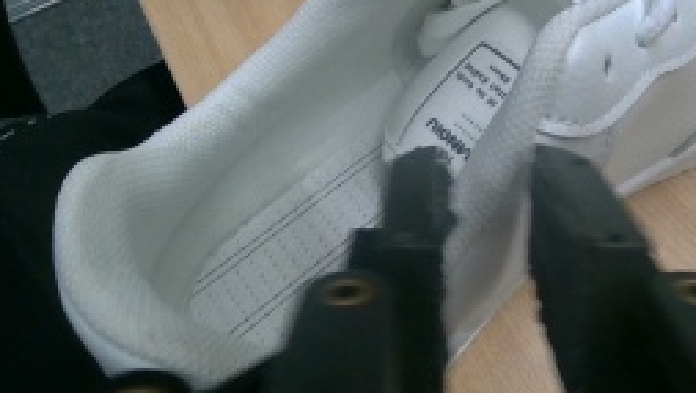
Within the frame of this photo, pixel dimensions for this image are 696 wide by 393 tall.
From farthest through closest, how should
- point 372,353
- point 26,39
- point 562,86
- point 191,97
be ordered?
1. point 26,39
2. point 191,97
3. point 562,86
4. point 372,353

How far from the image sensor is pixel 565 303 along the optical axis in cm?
8.0

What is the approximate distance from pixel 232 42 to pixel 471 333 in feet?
0.512

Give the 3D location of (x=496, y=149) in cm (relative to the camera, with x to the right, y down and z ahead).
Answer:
(3.1, -1.0, 12.2)

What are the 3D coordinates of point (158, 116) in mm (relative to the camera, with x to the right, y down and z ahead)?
(-97, -42, 326)

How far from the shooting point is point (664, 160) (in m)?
0.172

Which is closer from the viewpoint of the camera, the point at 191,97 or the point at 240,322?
the point at 240,322

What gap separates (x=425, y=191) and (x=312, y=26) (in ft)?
0.237

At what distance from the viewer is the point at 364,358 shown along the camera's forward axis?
6.2 centimetres

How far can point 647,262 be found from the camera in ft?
0.235

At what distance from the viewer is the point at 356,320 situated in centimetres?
6.8

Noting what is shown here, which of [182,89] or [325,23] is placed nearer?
[325,23]

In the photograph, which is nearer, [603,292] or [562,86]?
[603,292]

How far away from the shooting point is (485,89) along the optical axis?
0.157 m

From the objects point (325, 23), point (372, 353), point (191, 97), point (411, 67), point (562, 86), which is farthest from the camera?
point (191, 97)

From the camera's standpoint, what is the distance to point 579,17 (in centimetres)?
12.7

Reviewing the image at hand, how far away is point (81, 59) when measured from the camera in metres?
1.176

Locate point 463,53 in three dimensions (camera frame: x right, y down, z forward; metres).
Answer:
(0.032, -0.040, 0.163)

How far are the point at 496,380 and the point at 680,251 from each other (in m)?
0.074

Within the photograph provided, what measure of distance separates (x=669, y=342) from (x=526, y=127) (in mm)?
66

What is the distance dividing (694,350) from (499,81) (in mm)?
109

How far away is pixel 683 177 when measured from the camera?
0.634 ft
